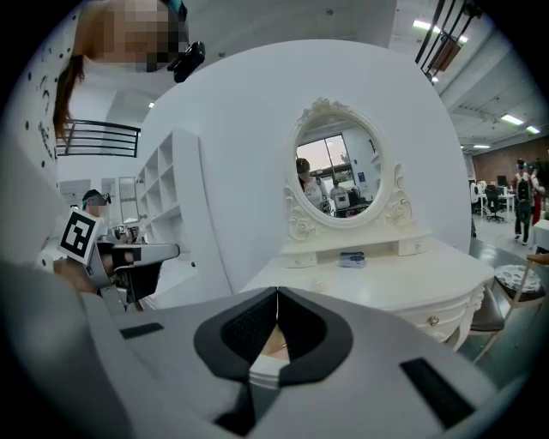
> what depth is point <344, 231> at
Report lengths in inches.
It's about 24.2in away.
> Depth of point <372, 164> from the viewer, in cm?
Estimated at 54.3cm.
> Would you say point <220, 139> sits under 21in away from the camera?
No.
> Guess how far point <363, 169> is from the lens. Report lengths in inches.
22.4in or so.
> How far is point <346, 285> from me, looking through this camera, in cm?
It's roughly 39.5cm from the lens.
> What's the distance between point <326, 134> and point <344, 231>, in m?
Around 0.540m, point to point.
